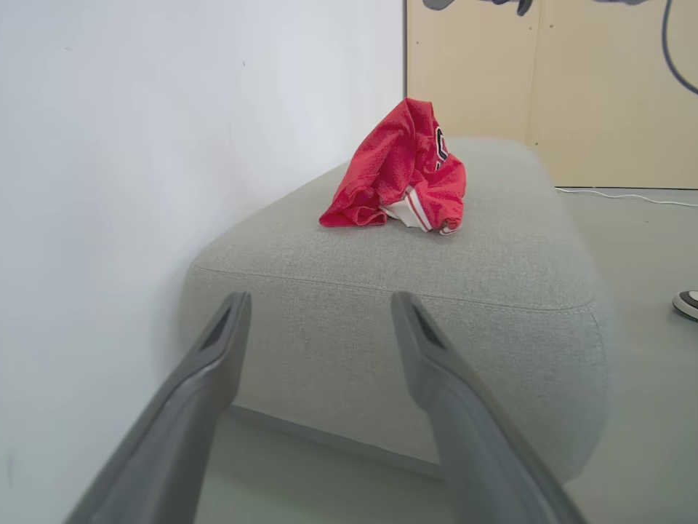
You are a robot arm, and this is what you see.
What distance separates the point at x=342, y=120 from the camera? about 106.7 centimetres
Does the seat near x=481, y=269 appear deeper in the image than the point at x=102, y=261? no
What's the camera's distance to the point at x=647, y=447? about 55.3 centimetres
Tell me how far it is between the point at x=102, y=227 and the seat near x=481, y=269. about 45.1 centimetres
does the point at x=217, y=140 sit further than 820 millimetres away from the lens no
